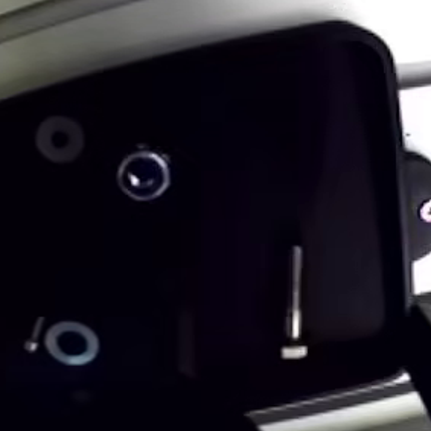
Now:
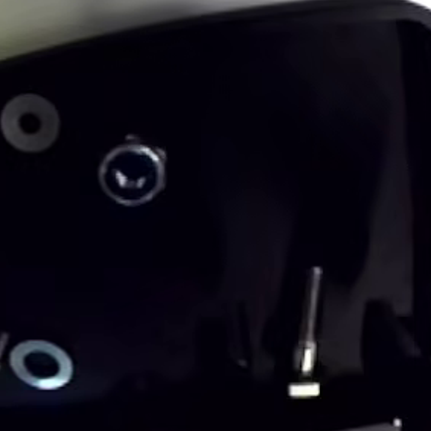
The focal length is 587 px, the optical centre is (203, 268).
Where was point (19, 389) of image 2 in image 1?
[52, 367]
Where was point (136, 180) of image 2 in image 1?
[146, 181]
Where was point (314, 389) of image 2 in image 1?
[302, 351]
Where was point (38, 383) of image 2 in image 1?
[69, 359]
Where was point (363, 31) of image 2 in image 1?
[319, 52]
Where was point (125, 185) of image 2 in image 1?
[138, 185]
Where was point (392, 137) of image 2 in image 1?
[350, 136]
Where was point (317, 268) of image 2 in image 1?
[297, 247]
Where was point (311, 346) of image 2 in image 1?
[298, 314]
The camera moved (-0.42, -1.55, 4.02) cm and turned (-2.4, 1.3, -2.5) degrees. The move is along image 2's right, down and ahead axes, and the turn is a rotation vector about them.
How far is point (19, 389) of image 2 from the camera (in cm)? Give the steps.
Match in image 1: (52, 367)
Lens distortion: too large to triangulate
Depth by eye ≈ 20.9 cm
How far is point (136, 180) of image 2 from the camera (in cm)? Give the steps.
Match in image 1: (146, 181)
Lens distortion: small
With the camera's turn undone = (146, 181) rotated by (2.4, -1.3, 2.5) degrees = (136, 153)
Parallax in y = 153 - 180 = -27 px
Pixels from centre = 153 - 268 = -115 px
Depth = (focal length · move down - pixels from centre · move ahead) / parallax = (587 · (-1.55) - (-115) · 4.02) / (-27) = (-909.85 - (-462.3)) / (-27) = -447.55 / (-27) = 16.6 cm
